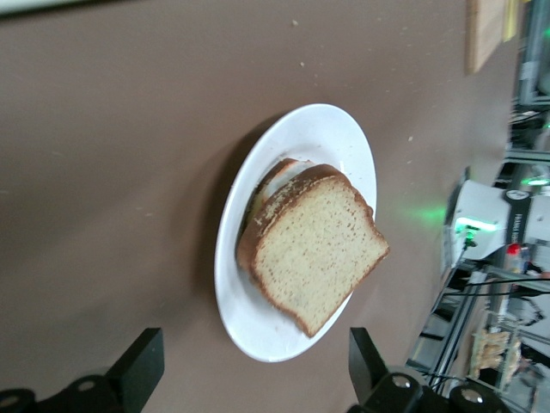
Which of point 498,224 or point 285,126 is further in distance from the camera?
point 498,224

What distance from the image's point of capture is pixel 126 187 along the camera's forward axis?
0.626 ft

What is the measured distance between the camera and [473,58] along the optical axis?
26.26 inches

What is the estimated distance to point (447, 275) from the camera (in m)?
0.87

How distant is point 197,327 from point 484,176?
1.07 metres

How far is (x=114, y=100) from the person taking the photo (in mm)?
178

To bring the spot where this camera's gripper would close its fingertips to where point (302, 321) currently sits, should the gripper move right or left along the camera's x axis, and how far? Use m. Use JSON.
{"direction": "right", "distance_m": 0.030}

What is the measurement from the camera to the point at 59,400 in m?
0.10

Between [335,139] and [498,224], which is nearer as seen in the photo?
[335,139]

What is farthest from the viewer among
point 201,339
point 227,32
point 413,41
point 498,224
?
point 498,224

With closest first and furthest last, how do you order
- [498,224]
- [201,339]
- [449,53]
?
[201,339]
[449,53]
[498,224]

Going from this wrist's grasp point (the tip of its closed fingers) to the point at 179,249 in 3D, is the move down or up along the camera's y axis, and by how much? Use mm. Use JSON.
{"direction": "up", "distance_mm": 35}

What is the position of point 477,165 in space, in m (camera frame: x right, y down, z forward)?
(0.555, -0.124, 0.919)

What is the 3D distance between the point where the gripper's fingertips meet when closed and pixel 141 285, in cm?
8.8

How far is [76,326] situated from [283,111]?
211 mm

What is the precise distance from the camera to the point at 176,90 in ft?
0.67

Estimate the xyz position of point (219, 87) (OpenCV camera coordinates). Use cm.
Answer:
(-4.0, -8.4, 22.7)

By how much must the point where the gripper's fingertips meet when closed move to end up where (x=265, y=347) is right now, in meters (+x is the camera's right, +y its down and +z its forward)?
(0.001, 0.052, 0.114)

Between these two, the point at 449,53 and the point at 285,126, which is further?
the point at 449,53

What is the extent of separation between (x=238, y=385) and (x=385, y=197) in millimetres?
309

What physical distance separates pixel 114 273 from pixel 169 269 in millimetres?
37

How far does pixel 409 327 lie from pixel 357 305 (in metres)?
0.29

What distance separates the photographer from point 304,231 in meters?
0.24

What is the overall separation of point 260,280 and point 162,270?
2.58 inches

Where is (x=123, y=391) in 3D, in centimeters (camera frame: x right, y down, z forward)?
(-5.3, 6.3, 11.4)

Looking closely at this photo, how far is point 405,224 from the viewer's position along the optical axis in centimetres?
54.7

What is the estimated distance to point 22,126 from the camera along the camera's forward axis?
0.492 feet
